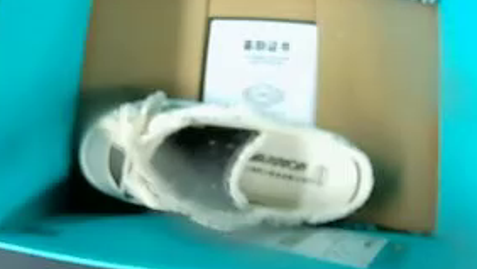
Query: The shoe width? [m] Reply in plain English.
Result: 0.087 meters or so.
Query: Any idea how far the white card at (259,61) is from the shoe at (220,166)? [m] Reply in plain English.
Result: Looks like 0.123 meters.
Query: Which is closest to the camera between the shoe and the white card at (259,61)? Reply in plain English.
Result: The shoe is nearer.
